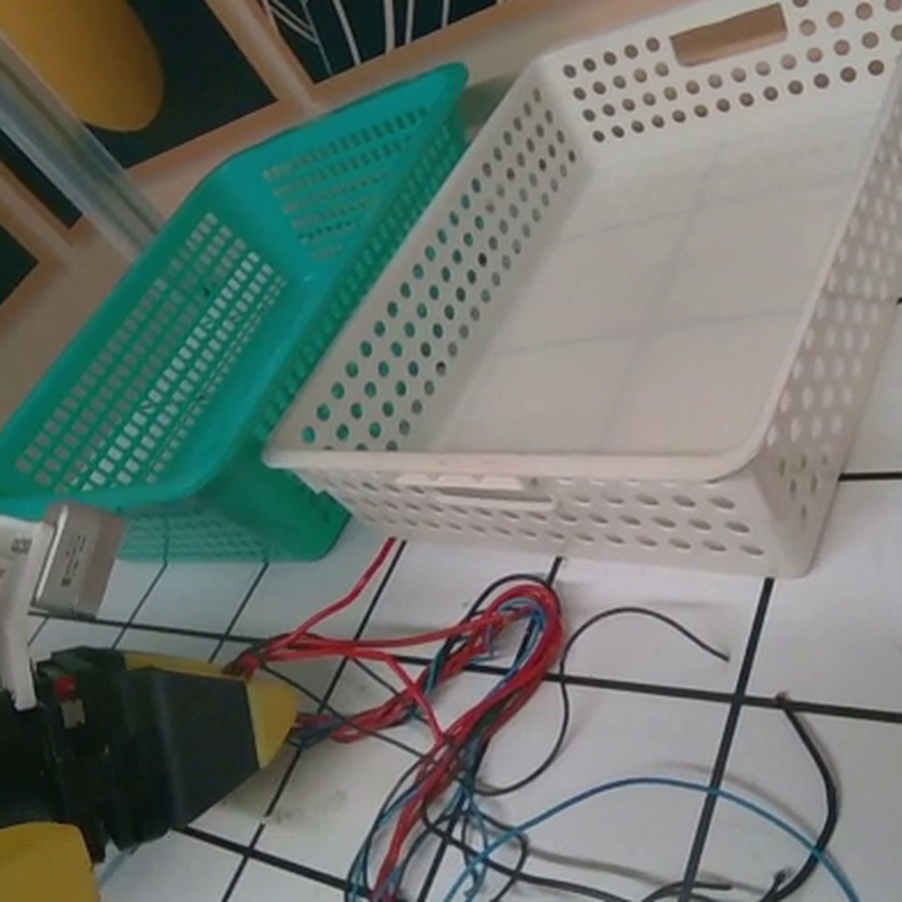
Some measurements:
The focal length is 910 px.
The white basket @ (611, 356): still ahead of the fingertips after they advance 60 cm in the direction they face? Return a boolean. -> False
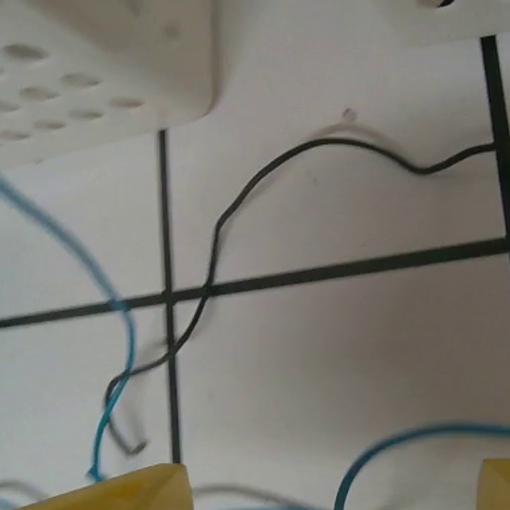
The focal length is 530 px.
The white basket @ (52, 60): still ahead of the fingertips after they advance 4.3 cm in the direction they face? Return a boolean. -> True
